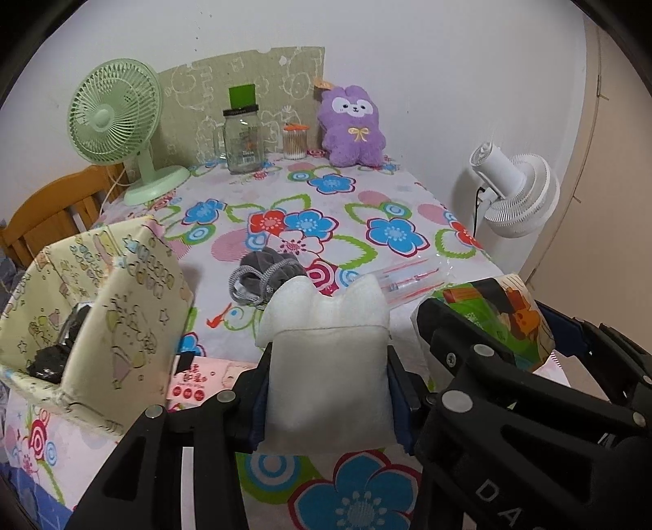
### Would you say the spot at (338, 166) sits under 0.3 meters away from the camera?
no

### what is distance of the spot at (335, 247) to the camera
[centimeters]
about 28.4 centimeters

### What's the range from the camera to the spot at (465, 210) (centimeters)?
about 78.9 centimeters

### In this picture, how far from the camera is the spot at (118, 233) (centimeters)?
about 15.3 centimeters

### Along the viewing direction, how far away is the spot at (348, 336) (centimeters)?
about 10.2 centimeters

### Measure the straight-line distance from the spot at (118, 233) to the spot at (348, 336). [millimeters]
about 204 millimeters

